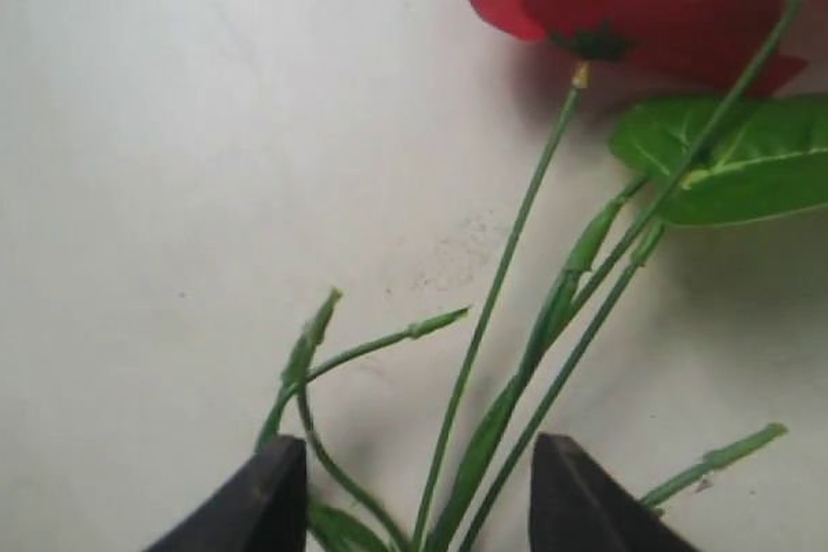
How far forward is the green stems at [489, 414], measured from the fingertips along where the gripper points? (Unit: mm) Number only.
86
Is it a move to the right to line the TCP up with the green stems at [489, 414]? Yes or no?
Yes
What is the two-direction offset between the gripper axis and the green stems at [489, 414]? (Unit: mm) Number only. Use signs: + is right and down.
22, 37
